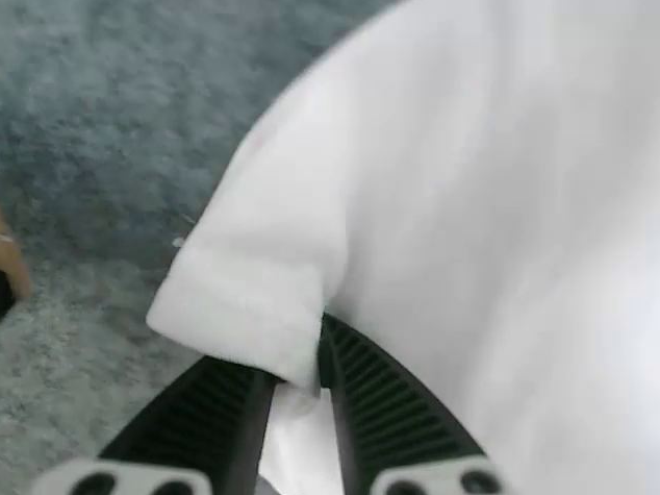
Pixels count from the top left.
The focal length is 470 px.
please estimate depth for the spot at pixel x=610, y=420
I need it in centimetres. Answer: Roughly 13.6 centimetres.
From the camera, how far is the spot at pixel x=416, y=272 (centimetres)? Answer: Somewhere near 11.8 centimetres.
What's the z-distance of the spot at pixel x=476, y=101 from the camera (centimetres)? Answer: It's about 9.8 centimetres away.
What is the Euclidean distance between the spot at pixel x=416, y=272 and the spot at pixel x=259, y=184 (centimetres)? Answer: It's about 4.5 centimetres.
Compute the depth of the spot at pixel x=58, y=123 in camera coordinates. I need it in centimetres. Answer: It's roughly 10.5 centimetres from the lens.
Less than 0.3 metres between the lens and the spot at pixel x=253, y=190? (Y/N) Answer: Y
